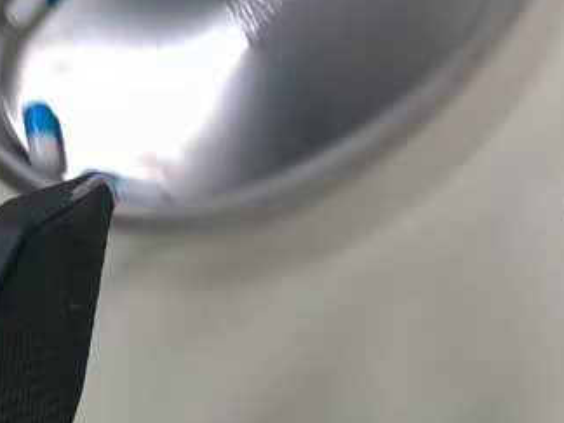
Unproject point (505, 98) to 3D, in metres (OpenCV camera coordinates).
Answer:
(0.059, -0.030, 0.176)

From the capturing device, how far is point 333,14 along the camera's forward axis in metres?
0.187

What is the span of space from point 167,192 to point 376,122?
0.056 metres

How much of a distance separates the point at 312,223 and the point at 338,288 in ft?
0.057

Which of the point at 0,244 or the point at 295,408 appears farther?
the point at 295,408

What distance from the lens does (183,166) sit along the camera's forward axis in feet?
0.571

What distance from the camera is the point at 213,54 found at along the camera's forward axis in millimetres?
185

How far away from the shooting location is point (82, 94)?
0.182m

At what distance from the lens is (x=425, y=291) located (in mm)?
157

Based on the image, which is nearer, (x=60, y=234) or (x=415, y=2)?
(x=60, y=234)

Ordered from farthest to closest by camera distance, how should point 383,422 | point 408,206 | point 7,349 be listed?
point 408,206 → point 383,422 → point 7,349

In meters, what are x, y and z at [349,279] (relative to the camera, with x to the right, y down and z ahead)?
(0.016, 0.016, 0.161)

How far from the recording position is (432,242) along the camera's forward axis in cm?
16.3

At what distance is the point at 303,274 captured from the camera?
163 mm

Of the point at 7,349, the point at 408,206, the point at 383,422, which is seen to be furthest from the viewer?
the point at 408,206

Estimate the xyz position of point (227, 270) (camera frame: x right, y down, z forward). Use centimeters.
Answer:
(-1.3, 1.4, 16.4)

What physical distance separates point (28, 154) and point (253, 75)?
6.1 centimetres

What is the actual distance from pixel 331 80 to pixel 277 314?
0.064 metres

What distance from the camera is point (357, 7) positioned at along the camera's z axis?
7.35 inches

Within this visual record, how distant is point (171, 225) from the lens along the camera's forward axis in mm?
148

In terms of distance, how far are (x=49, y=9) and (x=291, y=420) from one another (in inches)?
5.09

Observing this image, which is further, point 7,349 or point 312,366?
point 312,366

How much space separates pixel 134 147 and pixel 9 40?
48mm
